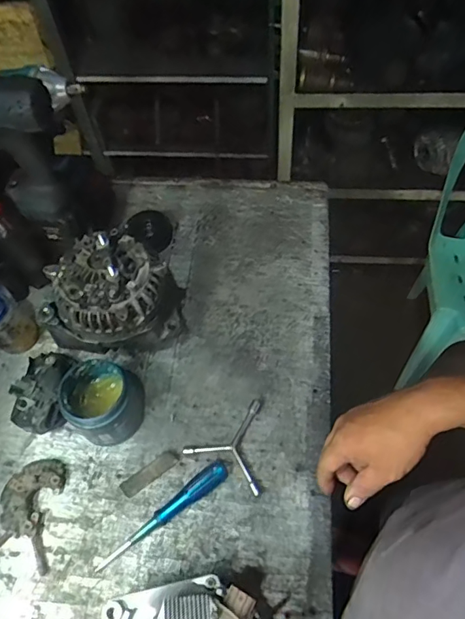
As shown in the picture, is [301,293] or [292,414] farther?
[301,293]

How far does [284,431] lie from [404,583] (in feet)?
1.05

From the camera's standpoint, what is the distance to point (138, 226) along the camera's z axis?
87.6 cm

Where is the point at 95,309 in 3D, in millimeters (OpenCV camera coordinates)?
(-177, 0, 618)

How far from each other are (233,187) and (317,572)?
2.263 feet

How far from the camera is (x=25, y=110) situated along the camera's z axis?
22.78 inches

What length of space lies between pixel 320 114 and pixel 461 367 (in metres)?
1.01

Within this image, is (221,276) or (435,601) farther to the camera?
(221,276)

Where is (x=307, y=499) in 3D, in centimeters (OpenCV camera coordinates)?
(9.9, 25.0, 62.6)

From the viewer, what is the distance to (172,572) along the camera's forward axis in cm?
59.2

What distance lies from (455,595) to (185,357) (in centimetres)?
50.8

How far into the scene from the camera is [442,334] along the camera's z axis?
1.32 m

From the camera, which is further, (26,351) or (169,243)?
(169,243)

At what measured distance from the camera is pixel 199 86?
1.66 m

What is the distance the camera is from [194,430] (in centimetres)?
68.7

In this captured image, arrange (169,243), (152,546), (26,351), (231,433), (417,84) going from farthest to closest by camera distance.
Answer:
(417,84)
(169,243)
(26,351)
(231,433)
(152,546)

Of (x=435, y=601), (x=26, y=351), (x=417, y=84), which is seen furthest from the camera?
(x=417, y=84)

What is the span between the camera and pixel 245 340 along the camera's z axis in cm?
76.0

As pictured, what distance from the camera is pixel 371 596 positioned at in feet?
1.36

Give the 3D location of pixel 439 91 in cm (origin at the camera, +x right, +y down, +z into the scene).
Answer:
(53.4, -56.5, 123.6)

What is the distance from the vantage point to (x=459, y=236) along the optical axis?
1.46 meters

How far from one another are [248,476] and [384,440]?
0.22 metres

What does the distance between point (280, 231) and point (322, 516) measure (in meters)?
0.49
